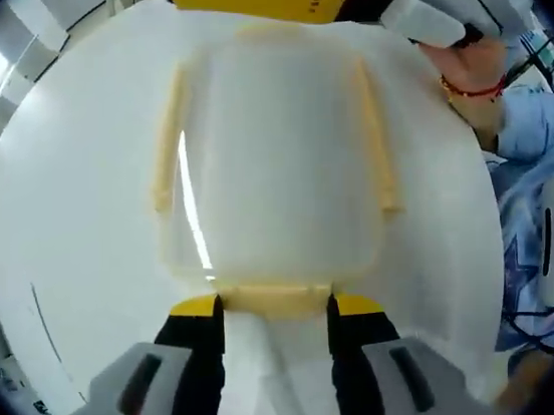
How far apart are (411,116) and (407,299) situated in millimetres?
145

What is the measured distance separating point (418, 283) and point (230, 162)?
15.9 cm

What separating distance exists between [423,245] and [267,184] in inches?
4.75

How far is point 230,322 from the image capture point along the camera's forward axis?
12.1cm

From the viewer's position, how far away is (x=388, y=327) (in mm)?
66

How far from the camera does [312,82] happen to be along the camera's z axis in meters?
0.14

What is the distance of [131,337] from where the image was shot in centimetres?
11.7

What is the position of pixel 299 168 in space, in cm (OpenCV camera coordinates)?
(1.4, -2.4, 13.3)

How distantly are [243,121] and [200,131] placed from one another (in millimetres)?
32

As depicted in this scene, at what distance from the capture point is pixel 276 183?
0.13 m

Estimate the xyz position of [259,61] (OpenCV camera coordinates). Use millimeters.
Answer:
(-14, -120, 145)

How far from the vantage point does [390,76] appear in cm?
14.5

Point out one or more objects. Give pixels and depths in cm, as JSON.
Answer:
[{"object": "translucent white plastic storage box", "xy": [277, 149], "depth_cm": 13.5}]

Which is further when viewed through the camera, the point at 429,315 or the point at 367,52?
the point at 367,52

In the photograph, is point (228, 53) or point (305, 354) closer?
point (305, 354)

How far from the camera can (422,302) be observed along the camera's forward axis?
4.79 inches

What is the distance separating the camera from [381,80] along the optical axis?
0.472ft
